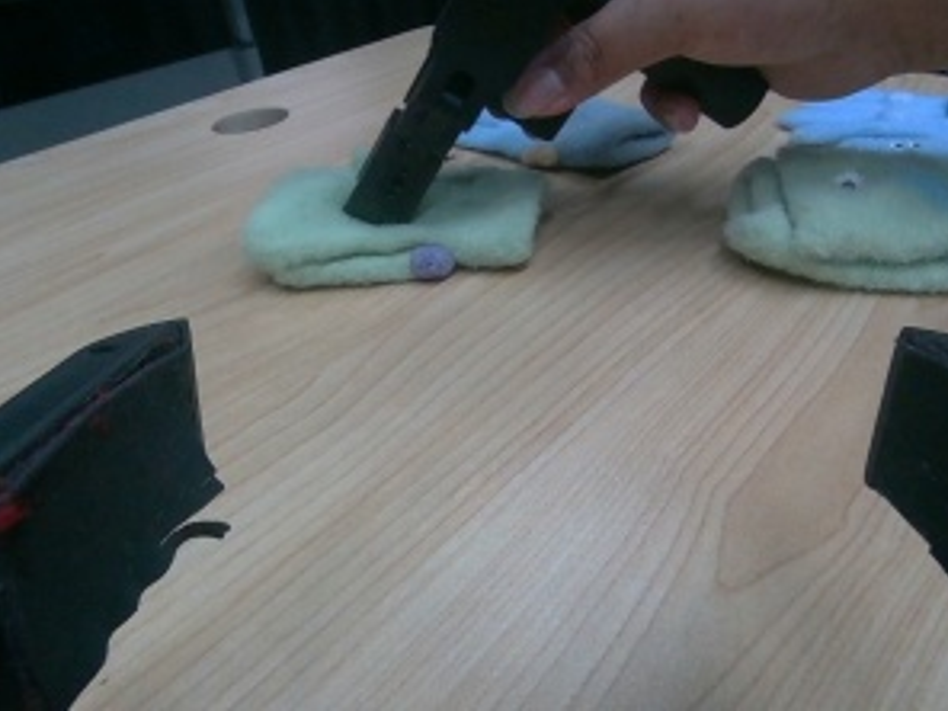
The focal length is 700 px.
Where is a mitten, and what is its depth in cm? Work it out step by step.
Pixel: (392, 228)
Edges: (243, 227), (544, 211)
Apparent size = √((544 − 243)² + (227 − 211)²) = 301 px
True size ≈ 11.4 cm
Distance from the camera = focal length × true size / apparent size = 700 × 11.4 / 301 = 26.5 cm
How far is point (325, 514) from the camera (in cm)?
17.1
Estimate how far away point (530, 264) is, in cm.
26.0
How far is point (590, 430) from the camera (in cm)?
18.6
